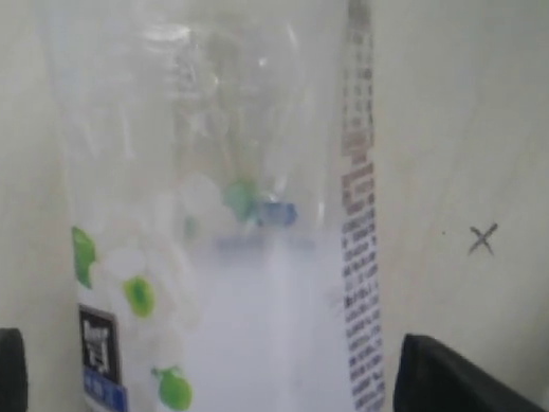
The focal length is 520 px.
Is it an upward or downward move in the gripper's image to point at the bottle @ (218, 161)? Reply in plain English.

Go up.

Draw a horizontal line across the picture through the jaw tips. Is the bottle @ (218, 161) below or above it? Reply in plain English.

The bottle @ (218, 161) appears above the jaw tips in the picture.

